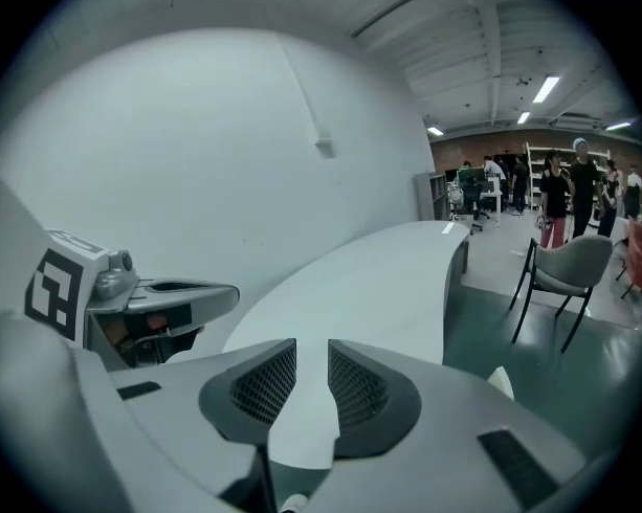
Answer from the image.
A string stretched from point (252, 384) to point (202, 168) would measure sixty-eight centimetres.
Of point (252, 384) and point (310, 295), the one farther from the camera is point (310, 295).
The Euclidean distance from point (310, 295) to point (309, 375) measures twenty-seven centimetres.
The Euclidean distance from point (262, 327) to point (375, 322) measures thirty-one centimetres.
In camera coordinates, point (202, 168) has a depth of forty-five centimetres.
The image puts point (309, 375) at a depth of twenty-six centimetres.
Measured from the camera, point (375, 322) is thirty-four centimetres away.
